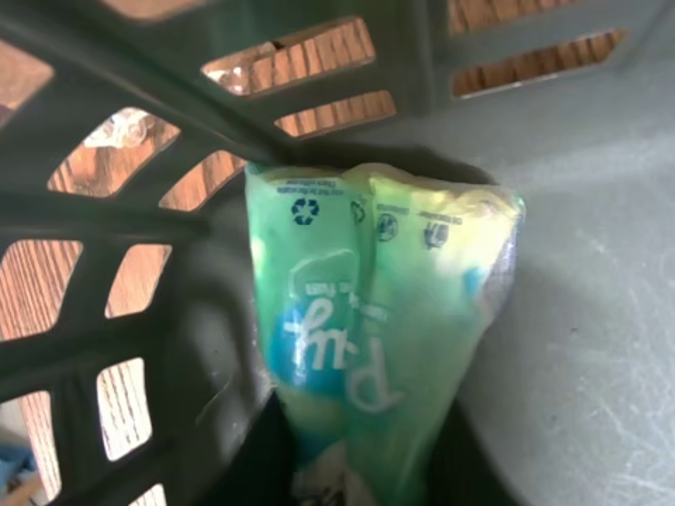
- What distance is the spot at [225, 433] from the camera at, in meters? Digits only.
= 0.118
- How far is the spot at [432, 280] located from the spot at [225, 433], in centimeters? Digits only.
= 7.4
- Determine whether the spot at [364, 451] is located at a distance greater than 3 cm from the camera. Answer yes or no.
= Yes.
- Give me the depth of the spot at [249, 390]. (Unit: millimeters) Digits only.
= 116
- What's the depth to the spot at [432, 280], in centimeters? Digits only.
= 7.7
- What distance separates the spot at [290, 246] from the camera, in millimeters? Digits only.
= 81
